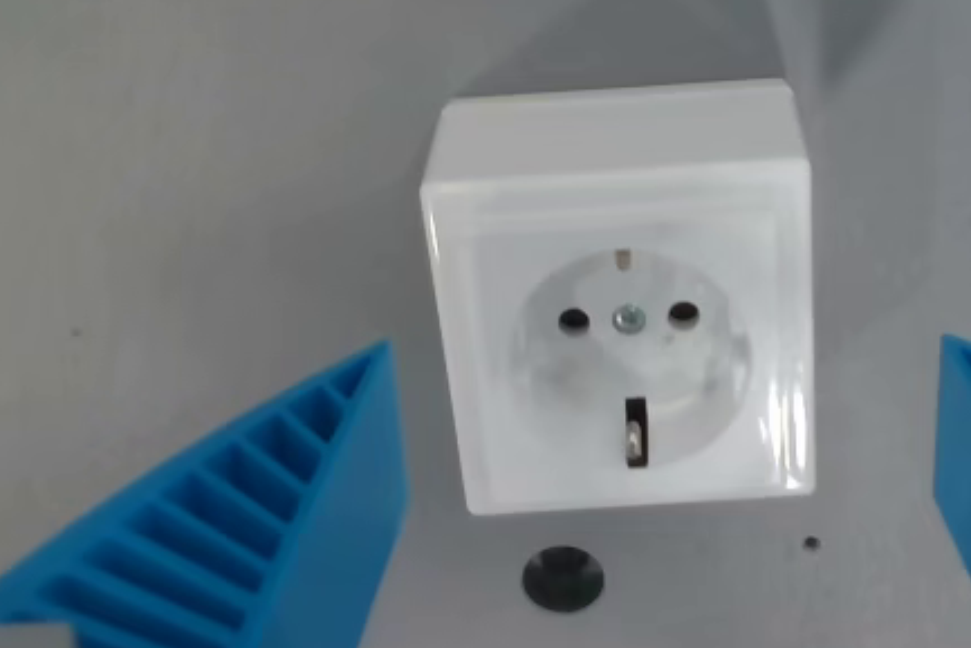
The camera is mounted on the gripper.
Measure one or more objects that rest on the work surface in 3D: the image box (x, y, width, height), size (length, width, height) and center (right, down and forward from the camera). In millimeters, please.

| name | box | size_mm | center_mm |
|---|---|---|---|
| white electrical socket | [422, 81, 392, 432] | [60, 60, 49] | [26, -7, 240] |

